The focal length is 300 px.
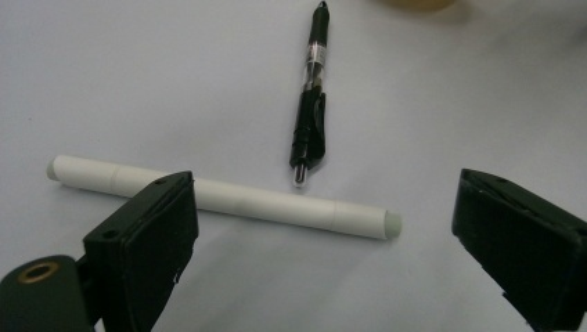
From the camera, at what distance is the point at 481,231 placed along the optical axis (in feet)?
0.250

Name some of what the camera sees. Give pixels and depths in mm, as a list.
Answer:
- white stick [222,198]: 124 mm

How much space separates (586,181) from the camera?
155 mm

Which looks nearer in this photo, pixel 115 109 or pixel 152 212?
pixel 152 212

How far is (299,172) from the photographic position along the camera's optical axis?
0.448 ft

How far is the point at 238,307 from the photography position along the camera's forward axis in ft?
0.367

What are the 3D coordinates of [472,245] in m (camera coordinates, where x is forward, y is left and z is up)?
(0.080, -0.048, -0.021)

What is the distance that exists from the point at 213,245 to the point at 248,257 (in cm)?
1.5

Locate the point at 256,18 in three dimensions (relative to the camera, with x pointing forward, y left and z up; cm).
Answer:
(20.5, 2.5, 10.1)

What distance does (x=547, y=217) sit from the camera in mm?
61

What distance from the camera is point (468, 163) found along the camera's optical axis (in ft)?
0.509

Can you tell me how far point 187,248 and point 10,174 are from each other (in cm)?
10.9

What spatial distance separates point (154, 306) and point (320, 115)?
11.3 cm

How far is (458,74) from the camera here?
19.3 centimetres

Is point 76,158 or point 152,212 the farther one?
point 76,158

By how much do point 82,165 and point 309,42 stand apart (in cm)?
13.7

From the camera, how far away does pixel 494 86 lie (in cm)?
18.9

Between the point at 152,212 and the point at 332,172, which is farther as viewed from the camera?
the point at 332,172
